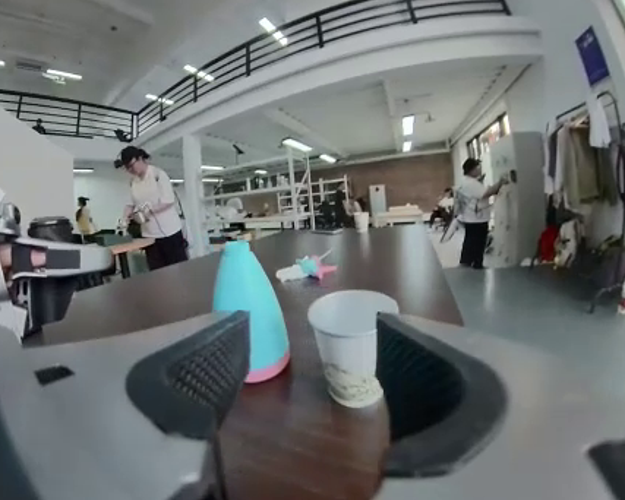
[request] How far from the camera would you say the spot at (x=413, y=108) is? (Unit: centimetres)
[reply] ~335 centimetres
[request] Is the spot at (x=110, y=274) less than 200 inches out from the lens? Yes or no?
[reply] Yes
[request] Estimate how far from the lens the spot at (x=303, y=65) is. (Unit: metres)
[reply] ~2.18 metres
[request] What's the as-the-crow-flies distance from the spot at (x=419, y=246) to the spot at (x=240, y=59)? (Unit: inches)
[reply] ~157 inches
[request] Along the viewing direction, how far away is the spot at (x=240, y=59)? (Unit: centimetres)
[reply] ~268 centimetres
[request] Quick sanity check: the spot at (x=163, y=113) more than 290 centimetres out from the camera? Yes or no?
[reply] Yes
